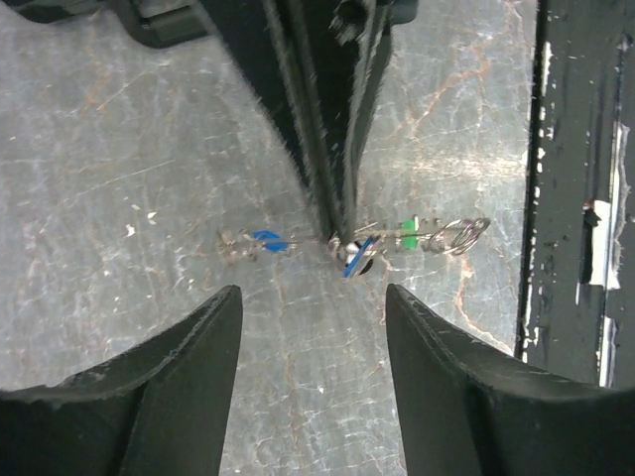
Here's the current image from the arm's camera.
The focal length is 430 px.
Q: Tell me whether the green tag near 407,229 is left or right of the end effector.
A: right
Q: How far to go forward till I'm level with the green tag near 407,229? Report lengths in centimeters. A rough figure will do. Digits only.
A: 16
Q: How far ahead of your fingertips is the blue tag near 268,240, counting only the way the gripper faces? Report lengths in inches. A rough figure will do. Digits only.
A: 6
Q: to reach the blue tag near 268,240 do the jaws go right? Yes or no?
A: no
